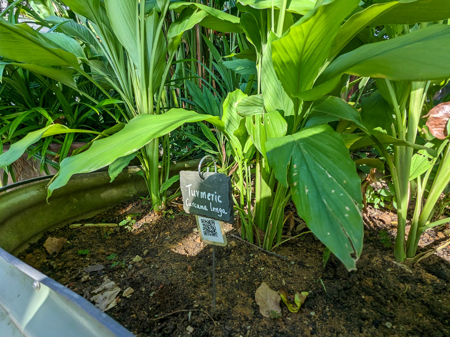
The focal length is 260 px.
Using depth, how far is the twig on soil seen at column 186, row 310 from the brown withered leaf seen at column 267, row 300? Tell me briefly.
approx 14.7 cm

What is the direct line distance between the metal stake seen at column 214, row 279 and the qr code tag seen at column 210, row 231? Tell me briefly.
Estimated: 8.0 cm.

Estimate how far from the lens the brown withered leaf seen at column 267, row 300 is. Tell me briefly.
It's 48.1 cm away.

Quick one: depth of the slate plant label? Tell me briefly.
It's 42.4 cm away.

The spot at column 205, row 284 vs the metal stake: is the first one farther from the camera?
Yes

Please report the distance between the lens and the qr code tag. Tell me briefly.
46.2 cm, roughly.

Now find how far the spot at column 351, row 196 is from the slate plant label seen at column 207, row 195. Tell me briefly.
It's about 20.9 cm.

